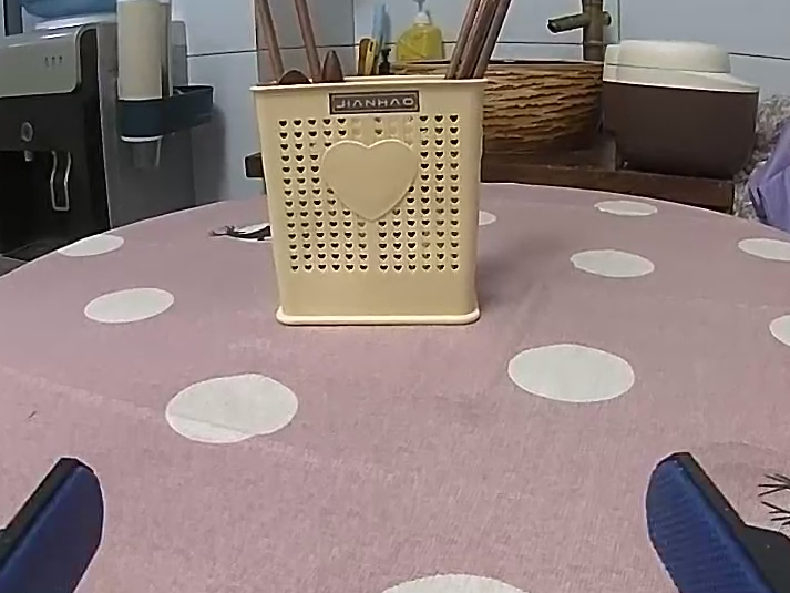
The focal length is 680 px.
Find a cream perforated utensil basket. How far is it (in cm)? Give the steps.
Location: (369, 164)
Endpoints: (368, 78), (368, 323)
Apparent size = 323 - 78 = 245 px
True size ≈ 15.5 cm
Distance from the camera = focal length * true size / apparent size = 680 * 15.5 / 245 = 43.0 cm
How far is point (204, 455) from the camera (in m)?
0.302
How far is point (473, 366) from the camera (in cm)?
37.9
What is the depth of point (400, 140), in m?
0.400
